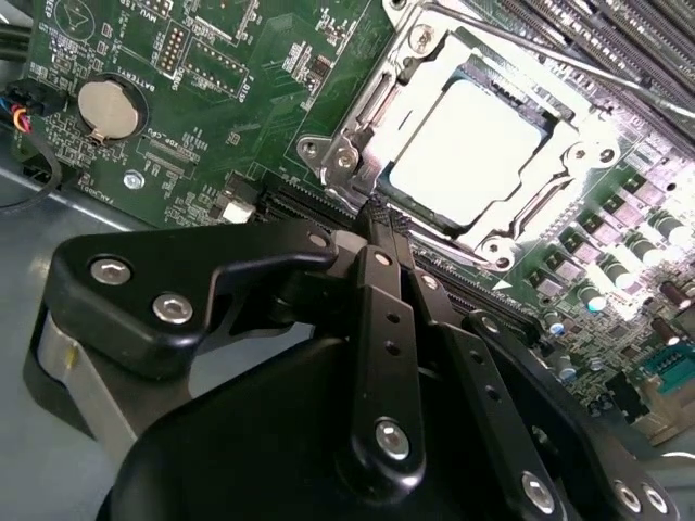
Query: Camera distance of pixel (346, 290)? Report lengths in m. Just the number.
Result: 0.11
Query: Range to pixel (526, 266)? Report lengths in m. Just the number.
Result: 0.18
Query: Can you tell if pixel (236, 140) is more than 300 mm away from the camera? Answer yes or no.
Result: No
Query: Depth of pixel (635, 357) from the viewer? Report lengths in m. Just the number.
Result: 0.21
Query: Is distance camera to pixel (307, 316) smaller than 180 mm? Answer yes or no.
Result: Yes
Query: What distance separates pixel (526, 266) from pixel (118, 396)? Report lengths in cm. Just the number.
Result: 16
